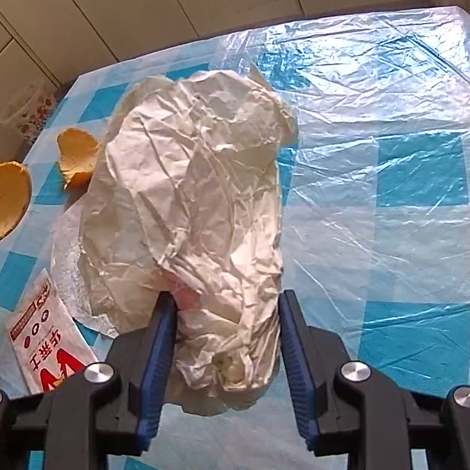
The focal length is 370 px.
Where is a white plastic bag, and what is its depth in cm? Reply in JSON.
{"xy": [182, 211], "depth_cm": 11.1}
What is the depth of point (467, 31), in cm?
24.0
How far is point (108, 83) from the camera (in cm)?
43.3
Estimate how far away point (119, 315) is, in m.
0.112
